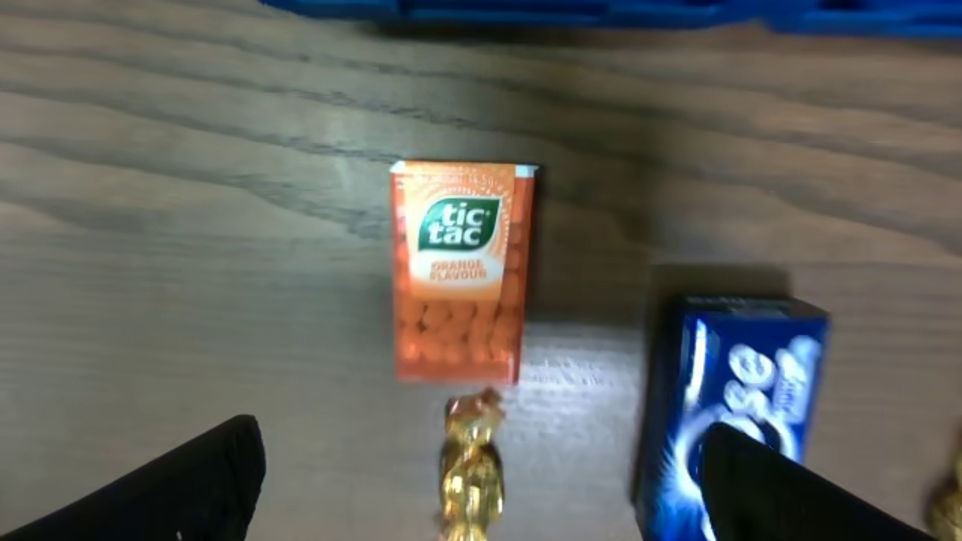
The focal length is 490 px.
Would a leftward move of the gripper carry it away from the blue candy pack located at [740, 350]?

yes

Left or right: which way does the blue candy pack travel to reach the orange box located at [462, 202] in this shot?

left

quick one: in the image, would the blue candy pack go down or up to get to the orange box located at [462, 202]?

up

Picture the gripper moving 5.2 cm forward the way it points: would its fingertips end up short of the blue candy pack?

no

